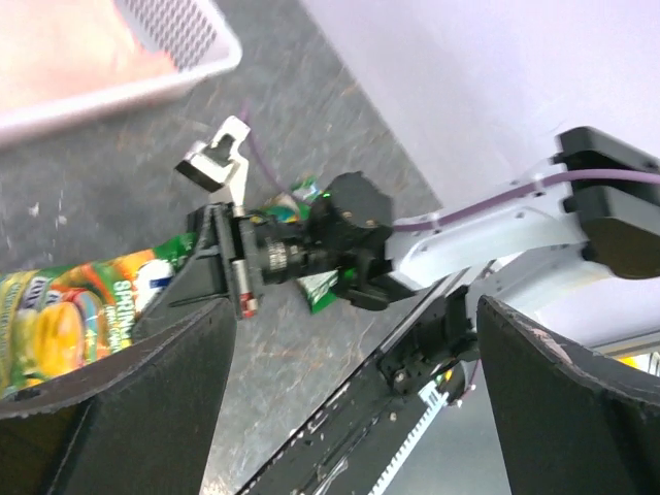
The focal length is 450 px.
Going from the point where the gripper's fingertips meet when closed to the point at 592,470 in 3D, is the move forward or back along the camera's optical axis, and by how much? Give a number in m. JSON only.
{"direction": "back", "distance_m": 0.077}

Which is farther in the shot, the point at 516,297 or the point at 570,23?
the point at 570,23

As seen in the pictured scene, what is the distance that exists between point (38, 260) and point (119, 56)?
254mm

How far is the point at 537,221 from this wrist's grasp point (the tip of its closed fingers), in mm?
262

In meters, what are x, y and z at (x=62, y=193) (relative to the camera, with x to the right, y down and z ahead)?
(-0.279, -0.057, 0.482)

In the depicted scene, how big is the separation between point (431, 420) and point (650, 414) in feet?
2.048

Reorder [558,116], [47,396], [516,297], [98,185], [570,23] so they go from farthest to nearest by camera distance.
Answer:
[558,116] > [570,23] > [98,185] > [516,297] > [47,396]

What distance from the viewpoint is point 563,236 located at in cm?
35.1

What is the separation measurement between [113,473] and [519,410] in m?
0.088

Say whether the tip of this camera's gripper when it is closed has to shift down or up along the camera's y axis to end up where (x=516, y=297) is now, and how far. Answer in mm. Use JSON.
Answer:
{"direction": "down", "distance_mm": 35}

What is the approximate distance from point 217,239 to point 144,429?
11.68 inches

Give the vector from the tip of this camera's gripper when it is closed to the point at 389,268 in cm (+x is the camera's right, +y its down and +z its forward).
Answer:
(4.9, 0.1, 27.8)

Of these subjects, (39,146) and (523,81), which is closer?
(39,146)

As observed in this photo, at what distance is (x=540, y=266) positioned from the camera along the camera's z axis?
439 mm

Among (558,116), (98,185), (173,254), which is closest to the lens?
(173,254)

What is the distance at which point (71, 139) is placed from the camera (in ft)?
1.675

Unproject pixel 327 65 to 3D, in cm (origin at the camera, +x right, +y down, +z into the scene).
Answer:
(-0.4, -33.8, 83.0)

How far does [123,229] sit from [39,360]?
0.691 ft

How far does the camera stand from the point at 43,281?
34.3 cm

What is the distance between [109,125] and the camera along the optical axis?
0.542m

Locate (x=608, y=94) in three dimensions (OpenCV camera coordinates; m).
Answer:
(0.420, -0.231, 0.639)

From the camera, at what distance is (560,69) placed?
26.29 inches

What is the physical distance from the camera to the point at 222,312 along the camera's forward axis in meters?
0.136

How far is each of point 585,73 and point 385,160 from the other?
346 millimetres

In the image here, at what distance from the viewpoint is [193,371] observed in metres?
0.113

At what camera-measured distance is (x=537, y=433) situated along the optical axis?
0.310ft

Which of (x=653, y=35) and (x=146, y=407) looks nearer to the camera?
(x=146, y=407)
